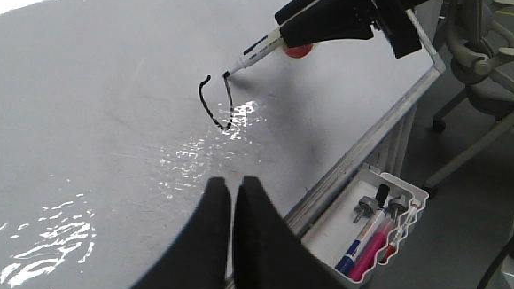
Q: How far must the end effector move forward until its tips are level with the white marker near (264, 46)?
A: 28.2 centimeters forward.
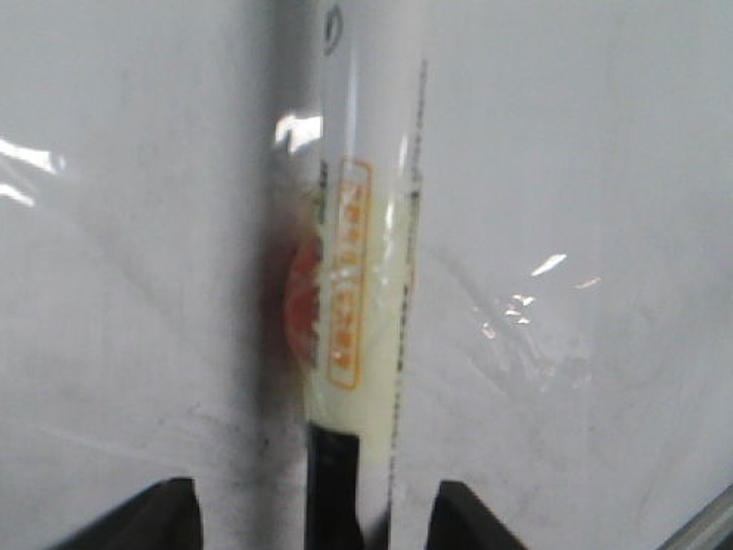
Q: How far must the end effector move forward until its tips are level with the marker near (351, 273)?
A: 1.0 centimeters forward.
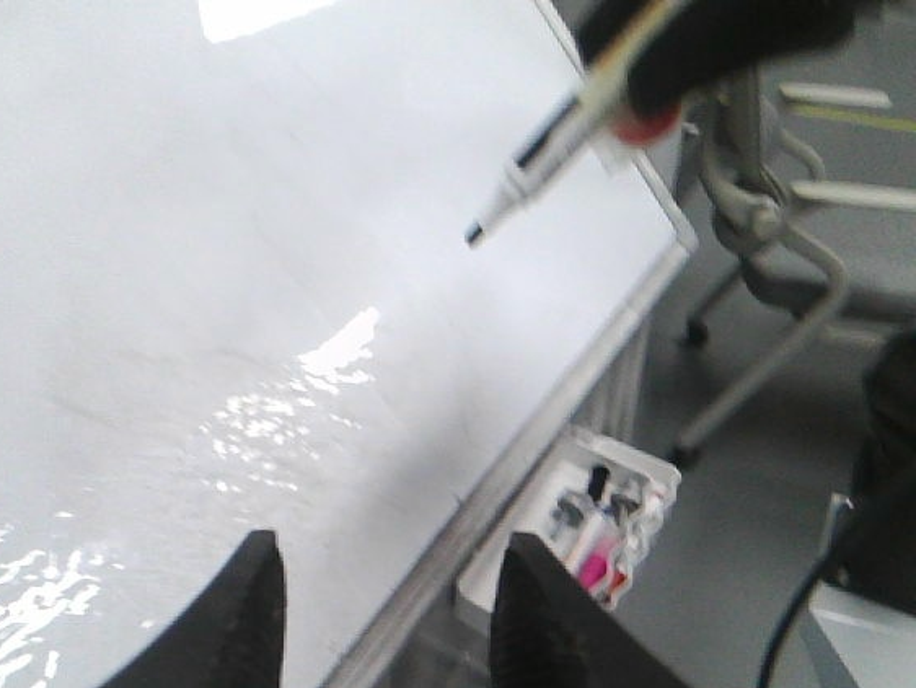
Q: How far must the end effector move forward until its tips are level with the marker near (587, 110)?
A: 18.3 centimeters forward.
